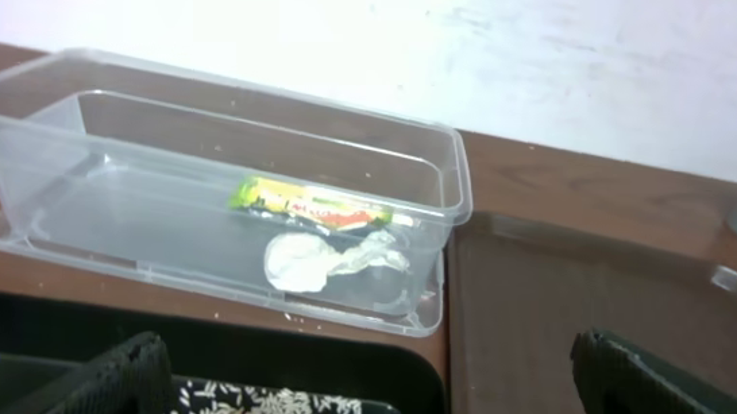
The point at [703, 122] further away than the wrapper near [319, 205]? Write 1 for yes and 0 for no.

1

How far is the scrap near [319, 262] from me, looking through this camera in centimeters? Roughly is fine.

30 cm, roughly.

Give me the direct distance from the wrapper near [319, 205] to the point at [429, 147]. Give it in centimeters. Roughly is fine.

roughly 12 cm

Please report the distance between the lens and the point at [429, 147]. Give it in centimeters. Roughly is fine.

I'd say 34 cm.

